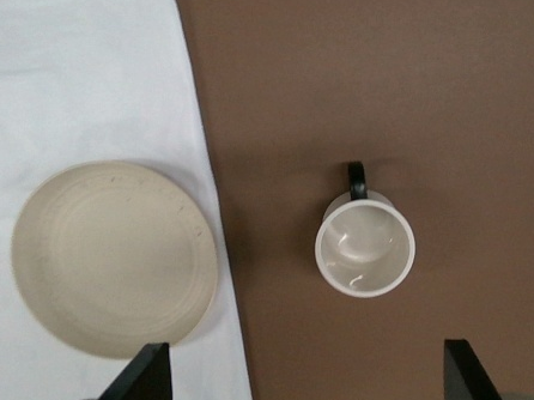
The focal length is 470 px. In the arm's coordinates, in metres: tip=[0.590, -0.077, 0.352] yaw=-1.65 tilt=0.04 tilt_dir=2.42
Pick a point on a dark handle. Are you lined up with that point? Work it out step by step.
Dark handle: at (357, 187)
Going straight down, the gripper lands at: (332, 187)
Offset right in the picture ≈ 0.027 m
Offset up in the picture ≈ 0.007 m
Picture right, in the arm's axes = (cos(yaw), sin(yaw)) = (cos(-1.65), sin(-1.65)) = (-0.079, -0.997)
Picture up, in the arm's axes = (-sin(yaw), cos(yaw)) = (0.997, -0.079)
Move = offset right × picture right + offset up × picture up = 0.027 × (-0.079, -0.997) + 0.007 × (0.997, -0.079) = (0.005, -0.027) m
Goal = tip + move = (0.590, -0.077) + (0.005, -0.027) = (0.595, -0.104) m
Length of the move = √(0.005² + (-0.027)²) = 0.027 m
Lined up (within 0.02 m)? 0.027 ≥ 0.02, so no
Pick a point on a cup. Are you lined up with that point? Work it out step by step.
Cup: at (365, 241)
Going straight down, the gripper lands at: (332, 187)
Offset right in the picture ≈ 0.037 m
Offset up in the picture ≈ -0.062 m
Picture right, in the arm's axes = (cos(yaw), sin(yaw)) = (cos(-1.65), sin(-1.65)) = (-0.079, -0.997)
Picture up, in the arm's axes = (-sin(yaw), cos(yaw)) = (0.997, -0.079)
Move = offset right × picture right + offset up × picture up = 0.037 × (-0.079, -0.997) + (-0.062) × (0.997, -0.079) = (-0.065, -0.032) m
Goal = tip + move = (0.590, -0.077) + (-0.065, -0.032) = (0.525, -0.109) m
Length of the move = √((-0.065)² + (-0.032)²) = 0.072 m
Lined up (within 0.02 m)? 0.072 ≥ 0.02, so no
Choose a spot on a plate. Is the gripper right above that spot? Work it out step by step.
Plate: at (115, 262)
Going straight down, the gripper lands at: (332, 187)
Offset right in the picture ≈ -0.246 m
Offset up in the picture ≈ -0.082 m
Picture right, in the arm's axes = (cos(yaw), sin(yaw)) = (cos(-1.65), sin(-1.65)) = (-0.079, -0.997)
Picture up, in the arm's axes = (-sin(yaw), cos(yaw)) = (0.997, -0.079)
Move = offset right × picture right + offset up × picture up = -0.246 × (-0.079, -0.997) + (-0.082) × (0.997, -0.079) = (-0.062, 0.252) m
Goal = tip + move = (0.590, -0.077) + (-0.062, 0.252) = (0.528, 0.175) m
Length of the move = √((-0.062)² + 0.252²) = 0.260 m
Lined up (within 0.02 m)? 0.260 ≥ 0.02, so no
